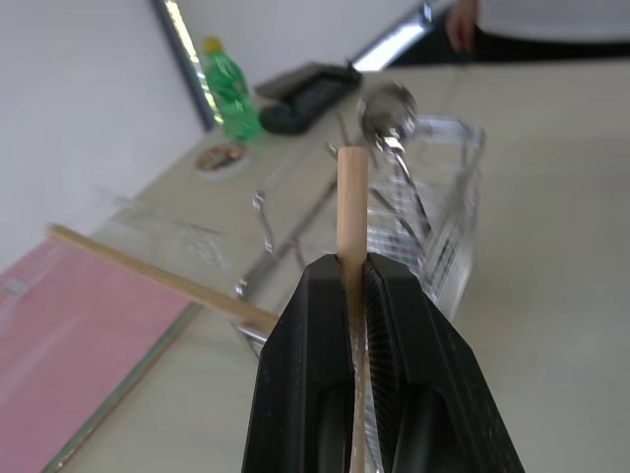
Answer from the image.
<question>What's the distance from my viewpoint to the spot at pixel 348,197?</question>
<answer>Looks like 0.099 m.</answer>
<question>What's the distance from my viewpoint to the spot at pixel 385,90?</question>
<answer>Looks like 0.272 m.</answer>
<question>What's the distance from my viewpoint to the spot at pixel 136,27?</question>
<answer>Looks like 0.780 m.</answer>
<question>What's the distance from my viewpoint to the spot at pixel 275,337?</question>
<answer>Looks like 0.069 m.</answer>
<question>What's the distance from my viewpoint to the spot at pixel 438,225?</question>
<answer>Looks like 0.222 m.</answer>
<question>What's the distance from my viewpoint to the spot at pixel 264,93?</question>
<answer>Looks like 0.616 m.</answer>
